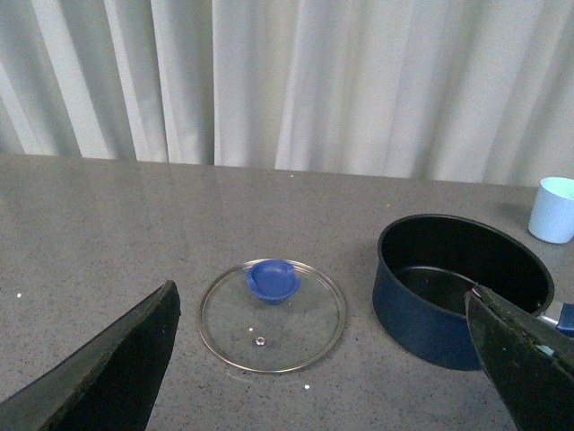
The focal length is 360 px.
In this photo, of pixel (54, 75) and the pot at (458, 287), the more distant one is pixel (54, 75).
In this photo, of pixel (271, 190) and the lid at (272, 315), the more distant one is pixel (271, 190).
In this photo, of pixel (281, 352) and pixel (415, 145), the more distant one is pixel (415, 145).
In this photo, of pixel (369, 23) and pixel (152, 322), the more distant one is pixel (369, 23).
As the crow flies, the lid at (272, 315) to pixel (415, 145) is 46.5 cm.
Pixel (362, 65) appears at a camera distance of 62.6 cm.
